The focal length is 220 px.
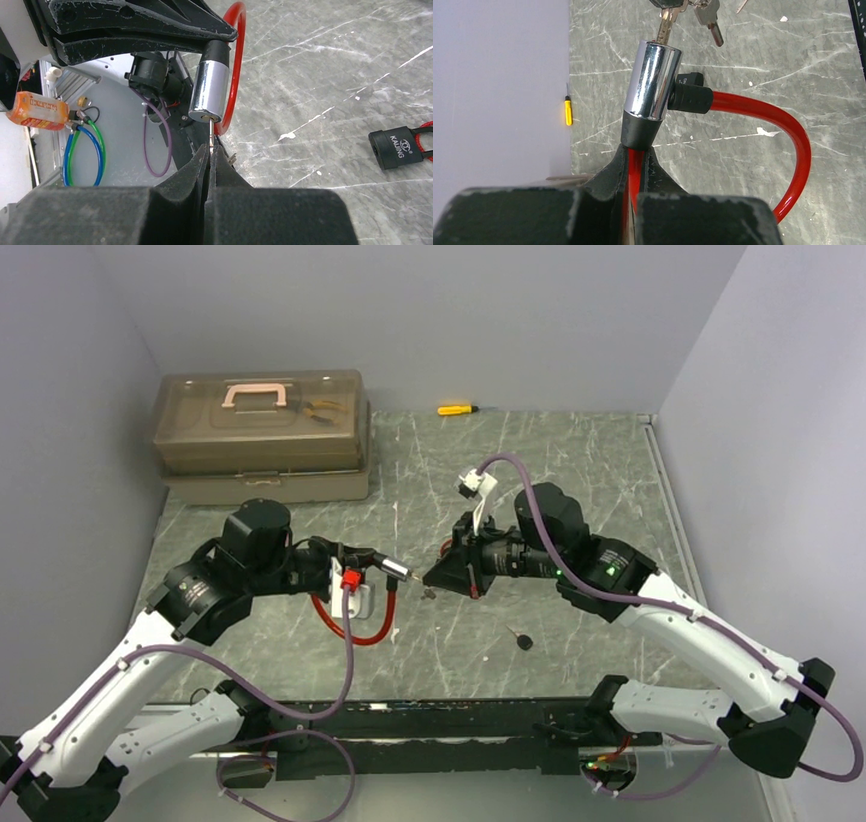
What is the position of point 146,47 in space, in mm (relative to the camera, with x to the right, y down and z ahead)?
(-57, -57, 171)

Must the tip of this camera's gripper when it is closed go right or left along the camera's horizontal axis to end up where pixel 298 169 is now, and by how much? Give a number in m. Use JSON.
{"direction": "right", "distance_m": 0.143}

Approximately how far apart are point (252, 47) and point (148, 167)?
376 mm

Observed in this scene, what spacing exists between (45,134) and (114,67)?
101.44 inches

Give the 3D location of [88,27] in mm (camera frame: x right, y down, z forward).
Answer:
(-83, -59, 139)

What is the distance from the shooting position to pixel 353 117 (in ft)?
1.214

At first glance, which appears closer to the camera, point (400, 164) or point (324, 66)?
point (400, 164)

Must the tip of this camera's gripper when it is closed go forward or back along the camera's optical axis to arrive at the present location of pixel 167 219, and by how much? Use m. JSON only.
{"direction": "back", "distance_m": 0.105}

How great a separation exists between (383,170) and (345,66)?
185 millimetres

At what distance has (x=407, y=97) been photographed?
1.123ft

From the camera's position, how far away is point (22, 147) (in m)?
2.363

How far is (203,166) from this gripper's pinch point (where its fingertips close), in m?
0.047

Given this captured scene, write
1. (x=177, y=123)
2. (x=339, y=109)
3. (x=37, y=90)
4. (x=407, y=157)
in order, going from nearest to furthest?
1. (x=407, y=157)
2. (x=339, y=109)
3. (x=177, y=123)
4. (x=37, y=90)

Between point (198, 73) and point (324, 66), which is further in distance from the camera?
point (324, 66)

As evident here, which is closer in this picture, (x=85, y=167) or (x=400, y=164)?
(x=400, y=164)

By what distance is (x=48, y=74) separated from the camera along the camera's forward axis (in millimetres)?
849

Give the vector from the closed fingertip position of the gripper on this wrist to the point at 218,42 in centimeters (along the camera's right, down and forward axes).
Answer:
(0.4, -7.9, 1.9)

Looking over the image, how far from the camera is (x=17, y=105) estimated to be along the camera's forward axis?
644 millimetres

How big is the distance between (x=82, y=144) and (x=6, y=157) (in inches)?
89.56

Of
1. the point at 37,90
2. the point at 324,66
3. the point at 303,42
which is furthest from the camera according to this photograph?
the point at 37,90

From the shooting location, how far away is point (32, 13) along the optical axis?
5.28 inches

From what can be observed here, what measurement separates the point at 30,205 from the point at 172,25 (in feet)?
0.488

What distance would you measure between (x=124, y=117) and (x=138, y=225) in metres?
0.658

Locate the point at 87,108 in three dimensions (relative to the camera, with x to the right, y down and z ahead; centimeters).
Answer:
(-43.9, -4.3, 72.6)

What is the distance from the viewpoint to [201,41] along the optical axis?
0.173 m

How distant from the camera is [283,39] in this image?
1.524ft

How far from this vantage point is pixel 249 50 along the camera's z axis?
498 mm
